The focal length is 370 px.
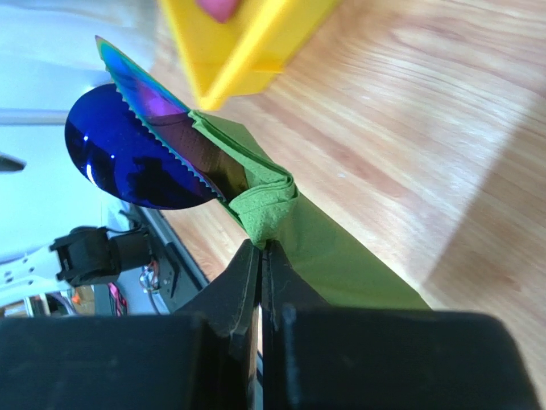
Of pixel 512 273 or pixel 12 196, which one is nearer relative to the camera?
pixel 512 273

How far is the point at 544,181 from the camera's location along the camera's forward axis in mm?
188

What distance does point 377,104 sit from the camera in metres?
0.25

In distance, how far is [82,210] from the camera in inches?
34.96

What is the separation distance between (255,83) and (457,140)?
0.17 meters

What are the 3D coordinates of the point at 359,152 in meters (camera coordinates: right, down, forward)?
(0.063, -0.038, 0.272)

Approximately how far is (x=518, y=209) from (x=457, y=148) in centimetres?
4.6

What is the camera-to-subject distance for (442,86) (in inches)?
8.59

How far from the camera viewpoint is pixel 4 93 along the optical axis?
51.2 cm

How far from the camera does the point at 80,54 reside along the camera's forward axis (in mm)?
403

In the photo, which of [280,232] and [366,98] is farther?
[366,98]

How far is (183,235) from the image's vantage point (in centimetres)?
54.3

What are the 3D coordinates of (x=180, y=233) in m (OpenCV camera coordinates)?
(-0.141, 0.043, 0.554)

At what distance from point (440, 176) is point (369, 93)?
2.97 inches

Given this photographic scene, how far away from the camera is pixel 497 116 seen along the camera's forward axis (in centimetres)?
19.8

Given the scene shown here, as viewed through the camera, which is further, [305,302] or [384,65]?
[384,65]

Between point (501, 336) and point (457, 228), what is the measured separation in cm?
21.3

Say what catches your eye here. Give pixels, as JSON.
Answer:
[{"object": "napkin", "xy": [328, 247]}, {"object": "serrated knife", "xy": [157, 102]}, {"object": "spoon", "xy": [131, 163]}]
